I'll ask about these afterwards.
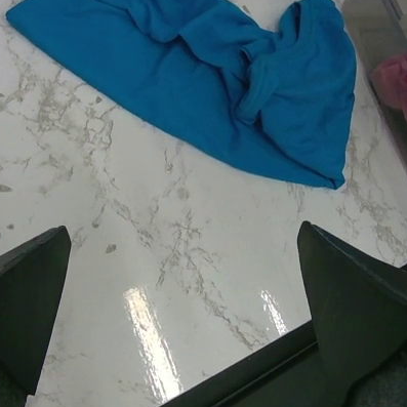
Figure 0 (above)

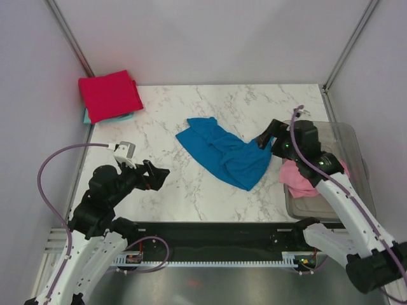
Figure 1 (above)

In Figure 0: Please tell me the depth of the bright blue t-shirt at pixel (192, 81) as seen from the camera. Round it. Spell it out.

Forty-five centimetres

